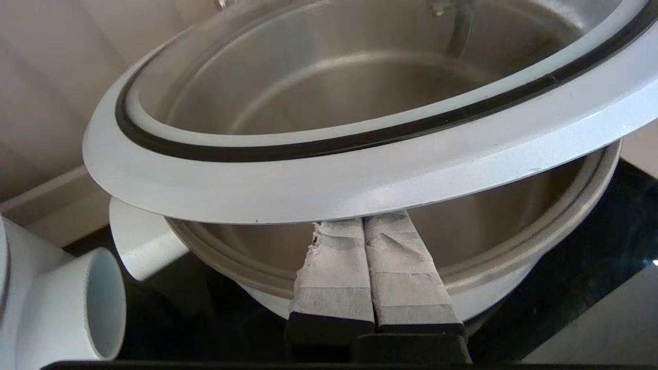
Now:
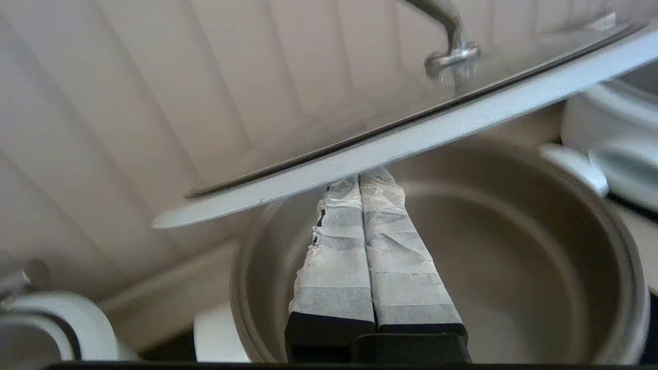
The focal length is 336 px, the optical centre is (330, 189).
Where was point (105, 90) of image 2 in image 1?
out of view
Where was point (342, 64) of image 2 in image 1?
out of view
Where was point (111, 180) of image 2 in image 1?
out of view
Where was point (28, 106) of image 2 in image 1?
out of view
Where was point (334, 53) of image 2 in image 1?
out of view
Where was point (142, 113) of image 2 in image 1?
out of view
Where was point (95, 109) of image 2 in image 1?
out of view
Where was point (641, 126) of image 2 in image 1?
out of view
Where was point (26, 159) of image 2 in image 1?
out of view
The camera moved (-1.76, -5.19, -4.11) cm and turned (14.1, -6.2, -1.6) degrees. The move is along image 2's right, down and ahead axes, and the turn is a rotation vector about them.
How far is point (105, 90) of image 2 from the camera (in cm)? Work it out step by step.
In image 1: out of view, so can't triangulate
Estimated depth ≈ 33.3 cm
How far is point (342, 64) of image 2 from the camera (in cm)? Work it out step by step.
In image 1: out of view, so can't triangulate
Estimated depth ≈ 43.0 cm
